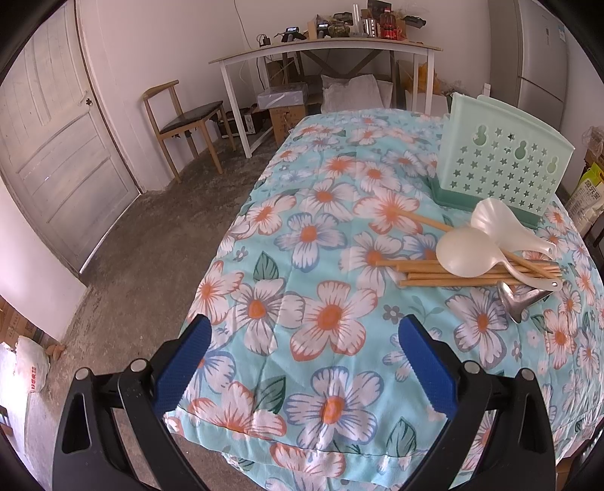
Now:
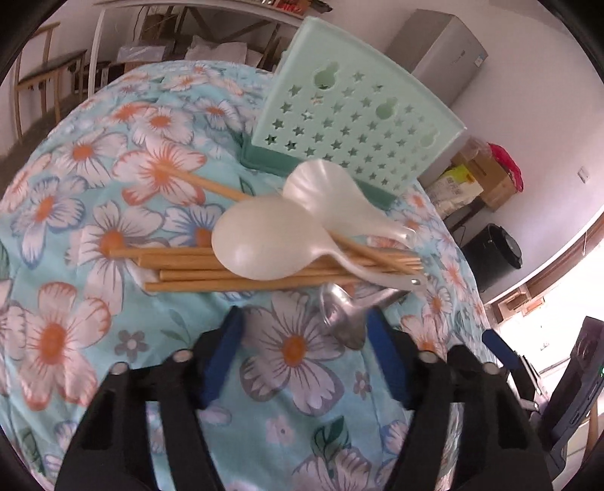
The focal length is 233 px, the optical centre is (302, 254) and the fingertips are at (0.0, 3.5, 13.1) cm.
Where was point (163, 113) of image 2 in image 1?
[372, 167]
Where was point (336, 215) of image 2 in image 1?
[503, 237]
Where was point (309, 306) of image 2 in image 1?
[490, 296]
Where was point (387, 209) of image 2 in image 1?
[535, 227]
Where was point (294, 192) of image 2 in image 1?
[477, 222]
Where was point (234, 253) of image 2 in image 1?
[449, 263]
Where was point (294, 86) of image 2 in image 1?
[463, 146]
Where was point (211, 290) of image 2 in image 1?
[437, 285]
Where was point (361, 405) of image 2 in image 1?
[514, 365]
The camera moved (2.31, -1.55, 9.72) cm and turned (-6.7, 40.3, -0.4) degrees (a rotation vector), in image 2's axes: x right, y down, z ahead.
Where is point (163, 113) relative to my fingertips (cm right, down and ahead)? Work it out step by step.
Match in image 1: (372, 167)
Lens distortion: too large to triangulate
Depth ~ 15.2 cm
Right of the camera ~ -12.4 cm
Down from the camera ~ -12.6 cm
From the fingertips = (right, down, depth) - fingertips = (-12.4, -12.6, 15.2) - (0.0, 3.5, 13.1) = (-12.4, -16.1, 2.1) cm
Between the fingers? no
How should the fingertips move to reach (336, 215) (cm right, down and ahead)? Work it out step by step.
Match in image 1: (503, 237)
Lens distortion: too large to triangulate
Depth ~ 18.2 cm
Right of the camera = (x - centre x) * depth / focal length = (336 - 302) * 18.2 / 233 = 2.7 cm
Down from the camera = (y - centre y) * depth / focal length = (215 - 254) * 18.2 / 233 = -3.0 cm
From the fingertips = (right, down, depth) - fingertips = (2.7, -3.0, 18.2) - (0.0, 3.5, 13.1) = (2.7, -6.5, 5.1) cm
Between the fingers? no
